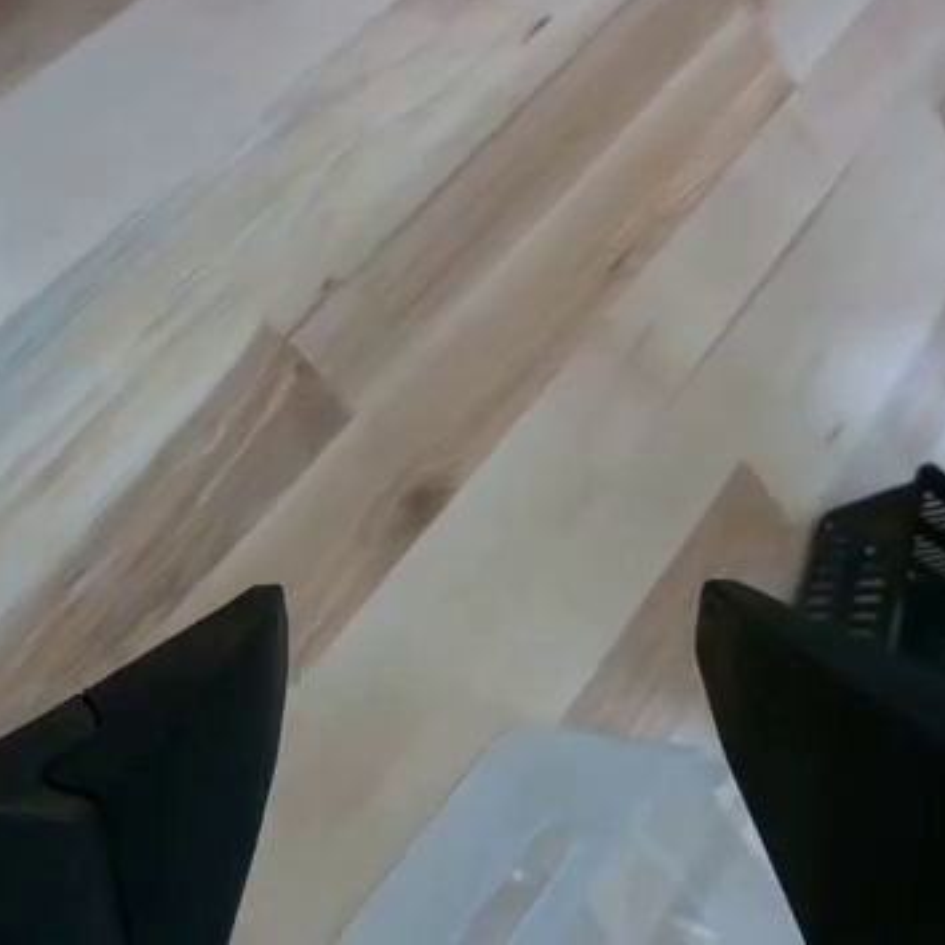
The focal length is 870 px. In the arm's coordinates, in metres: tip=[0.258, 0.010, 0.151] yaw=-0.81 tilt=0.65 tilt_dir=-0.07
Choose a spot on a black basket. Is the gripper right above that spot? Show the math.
Black basket: pixel (919, 535)
Spot straight below the gripper: (178, 575)
Offset right in the image ~ 0.285 m
Offset up in the image ~ 0.011 m
Image right, in the arm's axes = (cos(yaw), sin(yaw)) = (cos(-0.81), sin(-0.81)) = (0.689, -0.724)
Image up, in the arm's axes = (-sin(yaw), cos(yaw)) = (0.724, 0.689)
Move = offset right * image right + offset up * image up = 0.285 * (0.689, -0.724) + 0.011 * (0.724, 0.689) = (0.204, -0.199) m
Goal = tip + move = (0.258, 0.010) + (0.204, -0.199) = (0.462, -0.189) m
Distance to move = sqrt(0.204**2 + (-0.199)**2) = 0.285 m
Lined up (within 0.02 m)? 0.285 >= 0.02, so no
